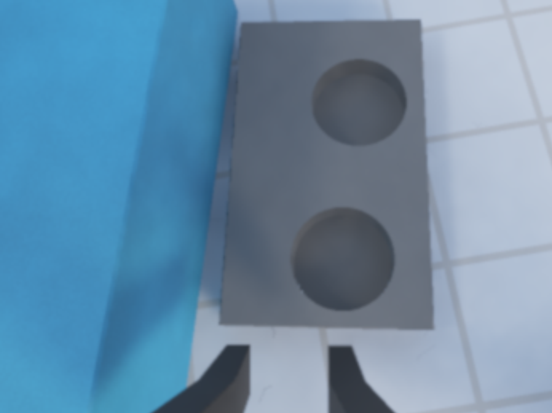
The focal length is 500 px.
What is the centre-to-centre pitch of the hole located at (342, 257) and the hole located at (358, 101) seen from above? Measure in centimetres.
6.2
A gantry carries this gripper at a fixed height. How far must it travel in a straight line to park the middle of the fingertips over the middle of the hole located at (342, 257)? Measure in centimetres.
4.0
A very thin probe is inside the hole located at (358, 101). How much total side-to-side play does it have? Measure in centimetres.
3.8
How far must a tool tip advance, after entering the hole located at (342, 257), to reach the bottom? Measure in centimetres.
1.3
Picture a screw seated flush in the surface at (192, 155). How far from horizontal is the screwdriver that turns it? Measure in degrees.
0
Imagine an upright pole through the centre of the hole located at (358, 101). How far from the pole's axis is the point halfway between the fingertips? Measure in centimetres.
10.1
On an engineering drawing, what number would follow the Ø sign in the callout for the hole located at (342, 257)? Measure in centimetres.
3.8
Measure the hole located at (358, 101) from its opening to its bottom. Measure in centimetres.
1.2
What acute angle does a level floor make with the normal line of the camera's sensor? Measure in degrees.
74
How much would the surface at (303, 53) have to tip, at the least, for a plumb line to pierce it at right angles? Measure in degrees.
0
